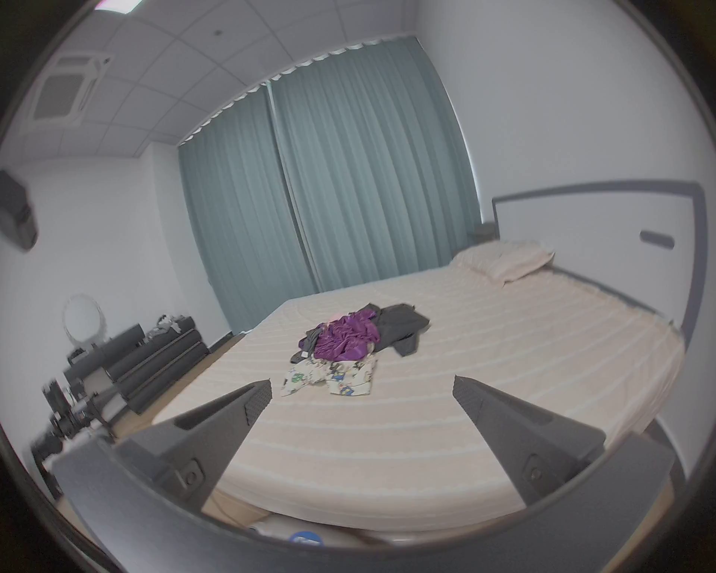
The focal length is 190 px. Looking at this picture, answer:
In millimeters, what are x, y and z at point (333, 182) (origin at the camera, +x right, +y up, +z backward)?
(-227, 987, -1701)

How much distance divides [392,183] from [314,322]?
4.573 ft

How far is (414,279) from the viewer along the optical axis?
4.439ft

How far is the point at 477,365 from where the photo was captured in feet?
1.526

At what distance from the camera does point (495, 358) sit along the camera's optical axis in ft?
1.513

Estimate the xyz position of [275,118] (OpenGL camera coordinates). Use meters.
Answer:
(-0.868, 1.763, -1.524)

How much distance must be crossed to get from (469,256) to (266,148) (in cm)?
220.1

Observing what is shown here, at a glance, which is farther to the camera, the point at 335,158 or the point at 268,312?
the point at 268,312

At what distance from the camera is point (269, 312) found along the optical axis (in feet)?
7.574

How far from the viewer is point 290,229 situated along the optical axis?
75.30 inches

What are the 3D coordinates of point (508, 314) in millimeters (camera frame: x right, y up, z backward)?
(574, -106, -617)

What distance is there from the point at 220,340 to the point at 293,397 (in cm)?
246.7

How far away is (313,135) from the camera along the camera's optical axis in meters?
1.570

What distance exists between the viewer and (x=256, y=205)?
6.162 feet

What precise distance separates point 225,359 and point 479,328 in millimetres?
1239

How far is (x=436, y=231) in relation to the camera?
174.0cm

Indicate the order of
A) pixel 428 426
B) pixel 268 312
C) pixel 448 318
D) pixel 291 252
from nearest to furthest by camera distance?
pixel 428 426 → pixel 448 318 → pixel 291 252 → pixel 268 312

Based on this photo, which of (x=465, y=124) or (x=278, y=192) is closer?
(x=465, y=124)

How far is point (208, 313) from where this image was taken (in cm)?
219.0

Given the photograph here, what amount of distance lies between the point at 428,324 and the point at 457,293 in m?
0.318

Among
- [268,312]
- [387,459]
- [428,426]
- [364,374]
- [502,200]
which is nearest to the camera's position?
[387,459]

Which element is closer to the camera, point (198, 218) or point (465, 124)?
point (465, 124)

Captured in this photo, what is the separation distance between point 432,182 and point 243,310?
106.05 inches
